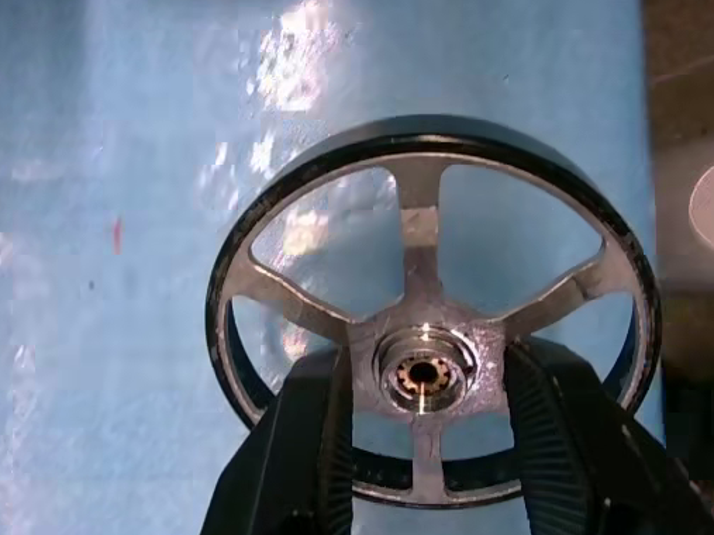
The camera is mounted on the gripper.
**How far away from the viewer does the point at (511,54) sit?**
16.8 cm

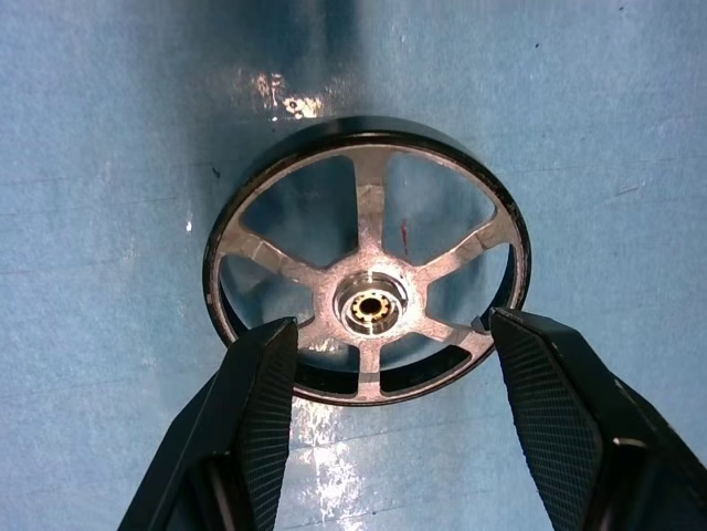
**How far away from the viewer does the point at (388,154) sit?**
10.4 cm

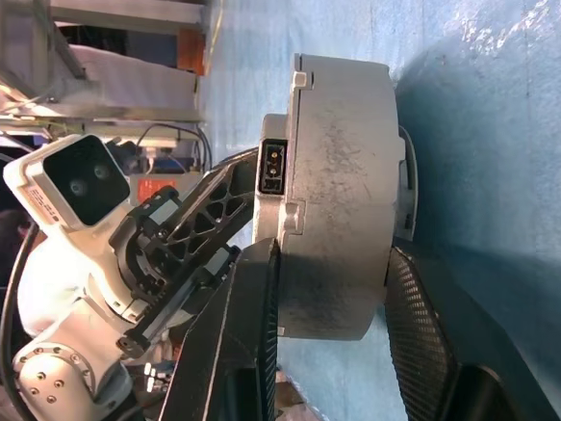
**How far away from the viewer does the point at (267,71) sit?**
32.9 cm

